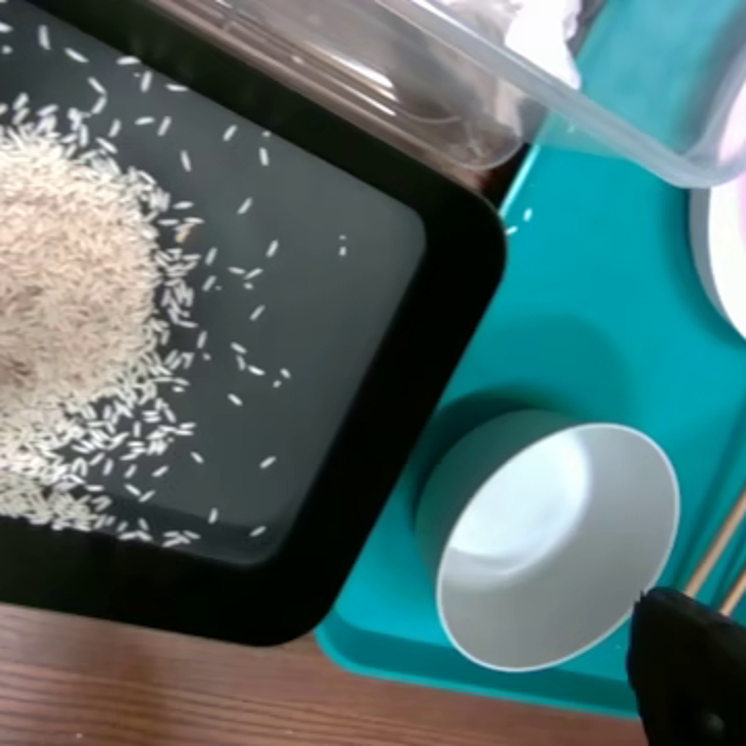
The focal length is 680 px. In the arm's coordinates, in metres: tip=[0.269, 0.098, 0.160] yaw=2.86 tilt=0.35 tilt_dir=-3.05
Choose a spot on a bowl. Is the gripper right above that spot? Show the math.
Bowl: at (550, 506)
Spot straight below the gripper: (160, 323)
Gap right in the image ~ 0.184 m
Gap up in the image ~ -0.107 m
Image right, in the arm's axes = (cos(yaw), sin(yaw)) = (cos(2.86), sin(2.86)) = (-0.961, 0.278)
Image up, in the arm's axes = (-sin(yaw), cos(yaw)) = (-0.278, -0.961)
Move = gap right * image right + gap up * image up = 0.184 * (-0.961, 0.278) + (-0.107) * (-0.278, -0.961) = (-0.147, 0.154) m
New position = tip + move = (0.269, 0.098) + (-0.147, 0.154) = (0.122, 0.252) m
Distance to move = sqrt((-0.147)**2 + 0.154**2) = 0.213 m
Lined up (within 0.02 m)? 0.213 >= 0.02, so no
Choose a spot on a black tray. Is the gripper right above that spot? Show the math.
Black tray: at (371, 320)
Spot straight below the gripper: (160, 323)
Gap right in the image ~ 0.085 m
Gap up in the image ~ -0.005 m
Image right, in the arm's axes = (cos(yaw), sin(yaw)) = (cos(2.86), sin(2.86)) = (-0.961, 0.278)
Image up, in the arm's axes = (-sin(yaw), cos(yaw)) = (-0.278, -0.961)
Move = gap right * image right + gap up * image up = 0.085 * (-0.961, 0.278) + (-0.005) * (-0.278, -0.961) = (-0.080, 0.028) m
New position = tip + move = (0.269, 0.098) + (-0.080, 0.028) = (0.189, 0.126) m
Distance to move = sqrt((-0.080)**2 + 0.028**2) = 0.085 m
Lined up (within 0.02 m)? 0.085 >= 0.02, so no
